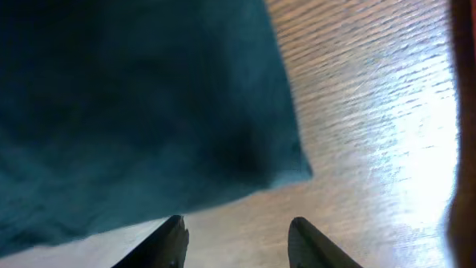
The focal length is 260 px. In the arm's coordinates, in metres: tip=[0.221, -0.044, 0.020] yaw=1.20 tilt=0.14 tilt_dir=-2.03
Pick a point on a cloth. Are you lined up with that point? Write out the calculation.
Cloth: pixel (139, 126)
Spot straight below the gripper: (246, 179)
Gap right in the image ≈ -0.051 m
Gap up in the image ≈ 0.024 m
Image right, in the arm's axes = (cos(yaw), sin(yaw)) = (cos(1.20), sin(1.20)) = (0.362, 0.932)
Image up, in the arm's axes = (-sin(yaw), cos(yaw)) = (-0.932, 0.362)
Move = gap right · image right + gap up · image up = -0.051 · (0.362, 0.932) + 0.024 · (-0.932, 0.362) = (-0.041, -0.039) m
Target = tip + move = (0.221, -0.044) + (-0.041, -0.039) = (0.180, -0.083) m
Distance to move = √((-0.041)² + (-0.039)²) = 0.057 m
Lined up (within 0.02 m)? 0.057 ≥ 0.02, so no
